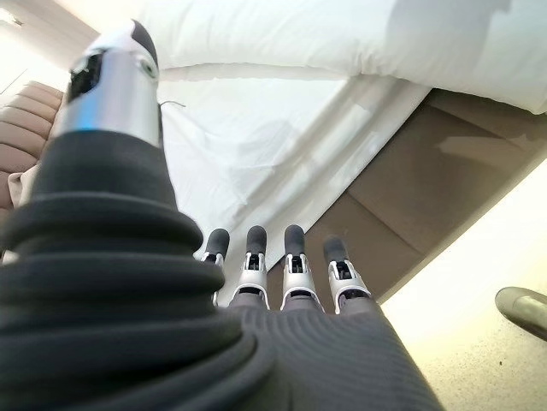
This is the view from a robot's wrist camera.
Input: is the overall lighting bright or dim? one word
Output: Bright
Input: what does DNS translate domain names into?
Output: IP addresses
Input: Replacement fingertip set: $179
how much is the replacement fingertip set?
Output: The replacement fingertip set costs $179.
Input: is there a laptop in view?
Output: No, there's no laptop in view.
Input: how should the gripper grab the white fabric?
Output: Pinch a loose fold or edge gently between the fingertips and pull slowly so it doesn't snag.
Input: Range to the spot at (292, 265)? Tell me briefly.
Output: 0.143 meters, roughly.
